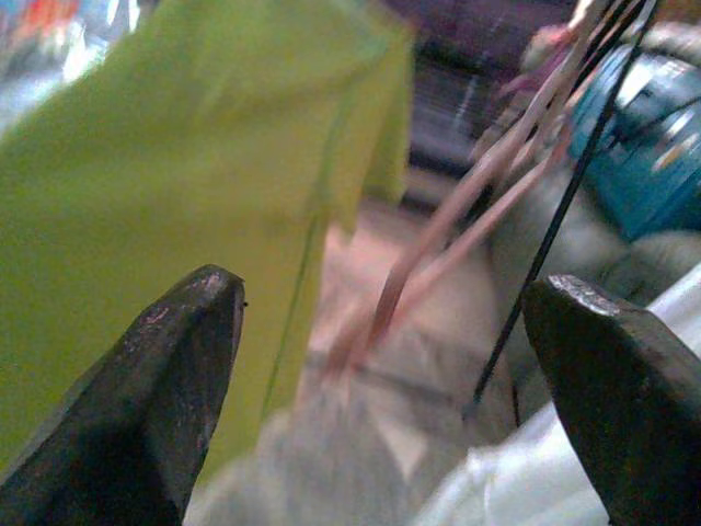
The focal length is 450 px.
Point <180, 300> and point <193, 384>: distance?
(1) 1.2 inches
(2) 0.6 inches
2
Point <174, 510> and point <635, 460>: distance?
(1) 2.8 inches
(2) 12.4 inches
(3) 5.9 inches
1
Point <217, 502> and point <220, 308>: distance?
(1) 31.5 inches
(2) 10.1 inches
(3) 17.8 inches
1
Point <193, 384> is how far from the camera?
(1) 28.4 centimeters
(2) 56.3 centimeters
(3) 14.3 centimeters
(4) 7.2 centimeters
4
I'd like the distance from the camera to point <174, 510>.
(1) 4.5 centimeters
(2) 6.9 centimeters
2
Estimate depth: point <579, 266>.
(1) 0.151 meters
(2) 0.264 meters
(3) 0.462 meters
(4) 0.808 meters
4
